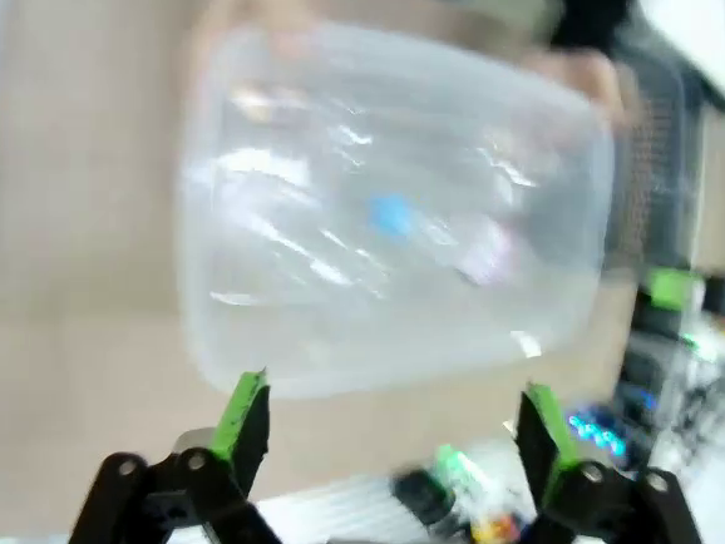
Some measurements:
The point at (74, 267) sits 35.2 centimeters from the camera.
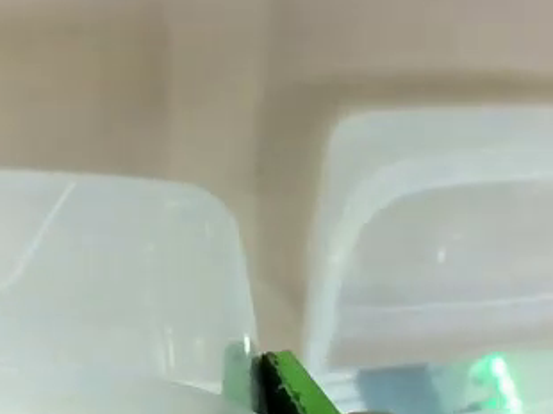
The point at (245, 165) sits 33.6 centimeters from the camera.
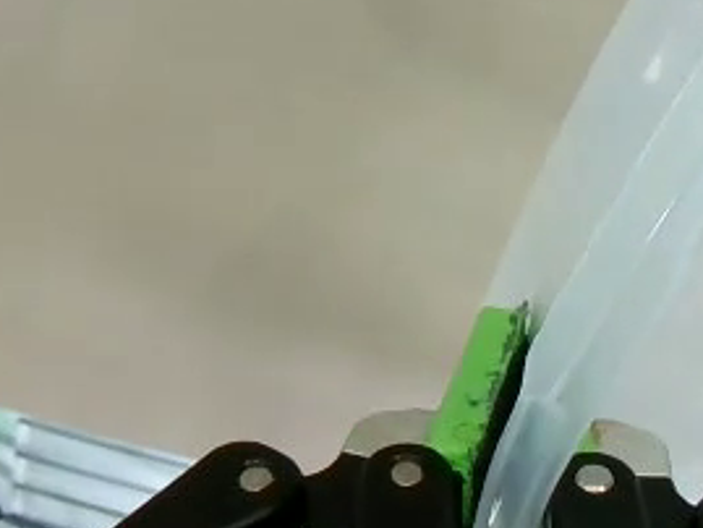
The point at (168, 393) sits 37.3 centimeters from the camera.
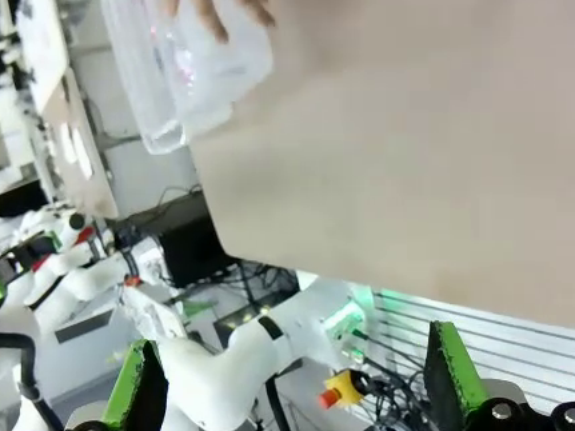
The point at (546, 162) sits 38.3 centimeters from the camera.
